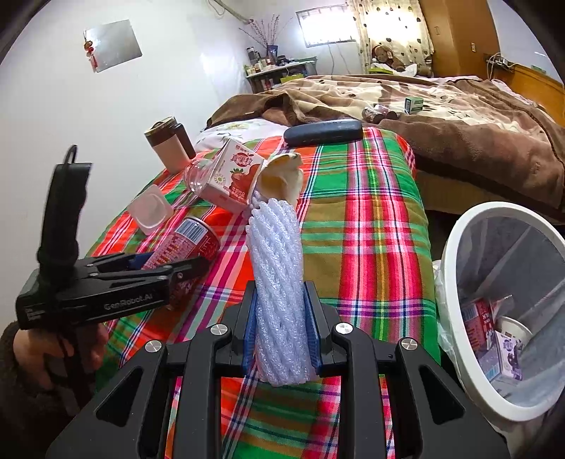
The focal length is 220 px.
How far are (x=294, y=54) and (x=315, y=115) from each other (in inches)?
83.48

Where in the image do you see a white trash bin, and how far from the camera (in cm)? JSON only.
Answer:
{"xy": [455, 282], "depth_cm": 12.3}

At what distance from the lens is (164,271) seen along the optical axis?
14.4 cm

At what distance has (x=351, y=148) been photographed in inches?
12.47

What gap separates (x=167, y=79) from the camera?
1.124m

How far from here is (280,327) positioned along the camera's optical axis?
0.301ft

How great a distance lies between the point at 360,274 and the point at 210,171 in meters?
0.179

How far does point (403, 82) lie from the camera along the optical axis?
1.080 meters

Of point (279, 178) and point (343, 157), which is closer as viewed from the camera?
point (279, 178)

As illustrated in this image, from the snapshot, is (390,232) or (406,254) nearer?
(406,254)

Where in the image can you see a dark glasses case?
[323, 131]

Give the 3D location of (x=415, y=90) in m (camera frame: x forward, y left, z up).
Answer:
(0.845, -0.794, 0.824)

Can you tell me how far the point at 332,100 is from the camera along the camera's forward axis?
782 millimetres

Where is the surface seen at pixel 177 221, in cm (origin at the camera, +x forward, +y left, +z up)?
(30.1, 14.8, 1.9)

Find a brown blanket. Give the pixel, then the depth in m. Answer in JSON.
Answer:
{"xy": [441, 116], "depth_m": 0.513}

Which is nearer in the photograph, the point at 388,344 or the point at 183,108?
the point at 388,344

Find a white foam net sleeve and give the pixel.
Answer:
(277,275)

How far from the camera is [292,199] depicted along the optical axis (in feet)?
0.769

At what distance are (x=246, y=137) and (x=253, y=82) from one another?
1965mm

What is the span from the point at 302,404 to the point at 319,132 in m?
0.381

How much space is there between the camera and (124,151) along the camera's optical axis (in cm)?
99.9
